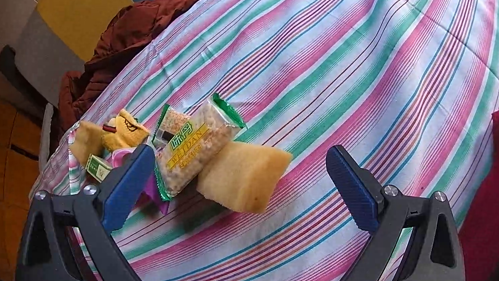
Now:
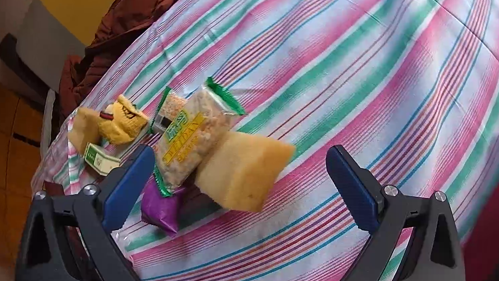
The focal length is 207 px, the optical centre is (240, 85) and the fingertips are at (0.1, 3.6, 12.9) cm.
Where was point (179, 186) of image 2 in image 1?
[180, 191]
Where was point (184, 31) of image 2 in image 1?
[182, 49]
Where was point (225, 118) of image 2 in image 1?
[227, 130]
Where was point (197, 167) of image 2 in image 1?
[198, 174]
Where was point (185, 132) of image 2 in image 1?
[189, 141]
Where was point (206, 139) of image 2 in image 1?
[208, 148]
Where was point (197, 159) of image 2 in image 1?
[198, 167]
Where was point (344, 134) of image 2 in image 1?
[332, 139]
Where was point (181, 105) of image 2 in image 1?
[180, 119]
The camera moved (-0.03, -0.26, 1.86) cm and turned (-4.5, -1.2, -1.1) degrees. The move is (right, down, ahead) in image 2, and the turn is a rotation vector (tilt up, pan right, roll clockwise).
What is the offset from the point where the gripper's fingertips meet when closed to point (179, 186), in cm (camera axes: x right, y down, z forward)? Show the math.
Same point in image 1: (180, 191)
Lens distortion: too large to triangulate
Depth by eye ≈ 16.7 cm
Right of the camera ≈ -5.5 cm
Down from the camera ≈ 9.2 cm
From the fingertips = (right, down, depth) - fingertips = (-5.5, 9.2, 16.7) - (0.1, 3.6, 12.9) = (-5.6, 5.6, 3.8) cm
Would the fingertips close on that exact spot? no
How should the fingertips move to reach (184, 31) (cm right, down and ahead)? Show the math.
Same point in image 1: (182, 49)
Lens distortion: small
Without the rotation = (182, 49) rotated by (4.5, 1.2, 1.1) degrees = (187, 31)
Shift in x = 187 - 184 = 3 px, too small to triangulate
Depth by eye ≈ 30.5 cm
Right of the camera ≈ -8.7 cm
Down from the camera ≈ -8.4 cm
From the fingertips = (right, down, depth) - fingertips = (-8.7, -8.4, 30.5) - (0.1, 3.6, 12.9) = (-8.8, -12.0, 17.6) cm
Would the fingertips close on that exact spot? no
